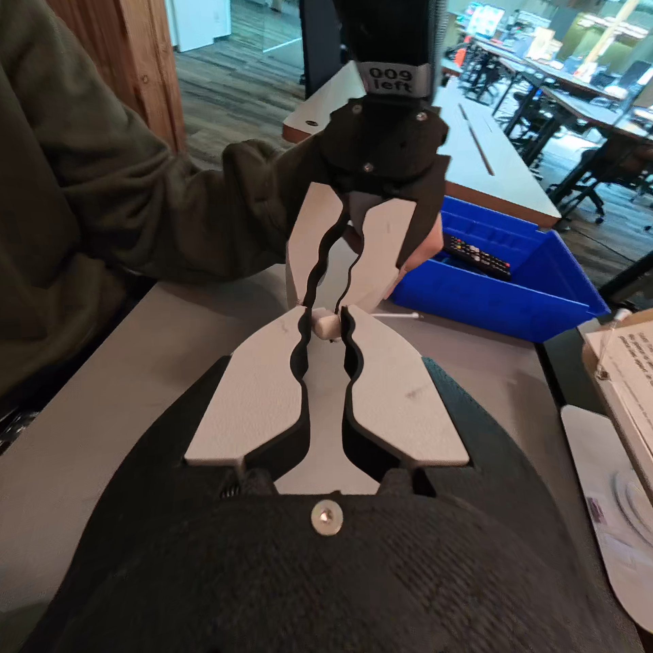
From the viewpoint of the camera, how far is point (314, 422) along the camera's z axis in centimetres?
29.9

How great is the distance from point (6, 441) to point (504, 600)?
392 mm

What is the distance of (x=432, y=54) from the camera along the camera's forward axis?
0.422 feet

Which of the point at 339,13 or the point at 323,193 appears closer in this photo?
the point at 339,13

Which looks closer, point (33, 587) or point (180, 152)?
point (33, 587)

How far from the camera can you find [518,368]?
0.42 metres

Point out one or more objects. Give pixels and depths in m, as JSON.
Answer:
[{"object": "black remote control", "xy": [477, 254], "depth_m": 0.521}]

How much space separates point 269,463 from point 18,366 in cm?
31.1

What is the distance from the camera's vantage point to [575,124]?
2.49m

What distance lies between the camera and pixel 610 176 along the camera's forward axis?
264.9 centimetres

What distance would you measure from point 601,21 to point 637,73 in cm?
96.1

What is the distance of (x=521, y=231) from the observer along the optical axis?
51.3 centimetres

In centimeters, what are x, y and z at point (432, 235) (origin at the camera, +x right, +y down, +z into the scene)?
(7.1, -6.1, 18.5)

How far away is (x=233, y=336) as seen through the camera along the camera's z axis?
34.0 centimetres

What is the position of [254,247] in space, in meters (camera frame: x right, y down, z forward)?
(-0.082, -0.090, 0.312)

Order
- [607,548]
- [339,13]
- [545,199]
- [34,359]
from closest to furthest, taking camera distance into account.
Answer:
1. [339,13]
2. [34,359]
3. [607,548]
4. [545,199]

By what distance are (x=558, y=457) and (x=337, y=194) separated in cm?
41.2

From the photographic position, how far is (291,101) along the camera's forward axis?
318.4 centimetres
